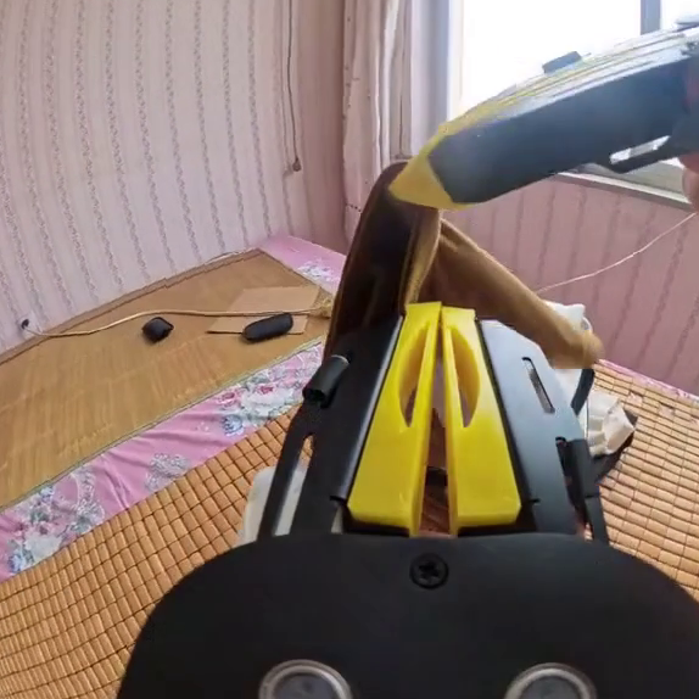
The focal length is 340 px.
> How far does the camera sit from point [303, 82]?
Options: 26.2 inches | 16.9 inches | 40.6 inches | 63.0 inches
63.0 inches
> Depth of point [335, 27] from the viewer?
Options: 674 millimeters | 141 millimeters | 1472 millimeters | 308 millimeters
1472 millimeters
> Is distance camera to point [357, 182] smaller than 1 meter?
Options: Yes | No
No
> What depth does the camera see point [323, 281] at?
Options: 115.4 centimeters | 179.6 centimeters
115.4 centimeters
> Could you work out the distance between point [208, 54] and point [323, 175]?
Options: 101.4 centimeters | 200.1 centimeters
101.4 centimeters
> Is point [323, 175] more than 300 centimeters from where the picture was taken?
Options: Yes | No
No
